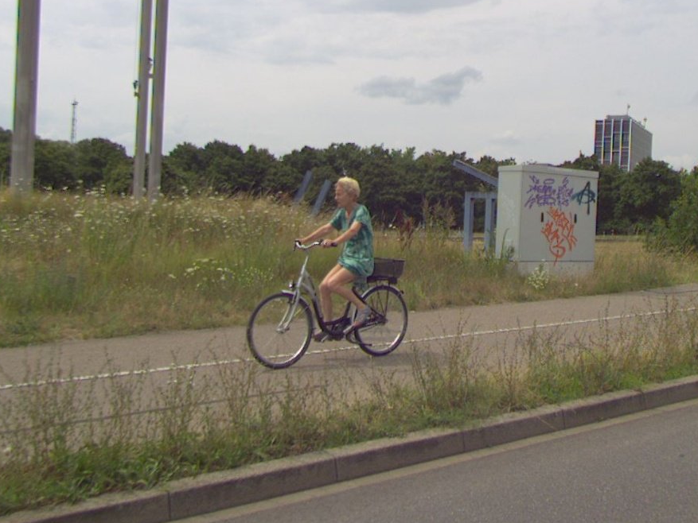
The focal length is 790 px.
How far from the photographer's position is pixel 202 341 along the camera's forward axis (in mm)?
8015

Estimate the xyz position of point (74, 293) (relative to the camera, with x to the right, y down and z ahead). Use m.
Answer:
(-3.06, 0.33, 9.12)

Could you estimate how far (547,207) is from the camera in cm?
1426

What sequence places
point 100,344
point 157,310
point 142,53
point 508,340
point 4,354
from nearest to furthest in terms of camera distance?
point 4,354 → point 100,344 → point 508,340 → point 157,310 → point 142,53

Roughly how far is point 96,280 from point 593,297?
716 cm

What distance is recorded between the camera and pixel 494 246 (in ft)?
48.3

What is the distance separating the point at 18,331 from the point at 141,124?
46.7 ft

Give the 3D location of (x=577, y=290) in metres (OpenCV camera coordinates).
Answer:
(3.66, 0.45, 12.45)

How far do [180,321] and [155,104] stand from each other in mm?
10318

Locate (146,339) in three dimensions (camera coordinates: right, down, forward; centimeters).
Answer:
(-198, 74, 799)

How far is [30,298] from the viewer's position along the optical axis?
9284 mm

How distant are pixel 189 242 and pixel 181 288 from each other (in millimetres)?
2902

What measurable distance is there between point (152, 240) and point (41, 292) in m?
3.23

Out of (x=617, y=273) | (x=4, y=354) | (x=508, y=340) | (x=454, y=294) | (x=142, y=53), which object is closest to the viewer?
(x=4, y=354)

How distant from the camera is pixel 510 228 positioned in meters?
14.2

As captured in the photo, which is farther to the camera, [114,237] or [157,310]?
[114,237]

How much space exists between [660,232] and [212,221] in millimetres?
12495

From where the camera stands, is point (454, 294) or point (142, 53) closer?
point (454, 294)

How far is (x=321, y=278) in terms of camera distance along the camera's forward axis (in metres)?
7.14

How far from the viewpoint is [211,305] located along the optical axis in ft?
30.3

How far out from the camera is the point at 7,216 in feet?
45.7

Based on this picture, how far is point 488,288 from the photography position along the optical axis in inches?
461
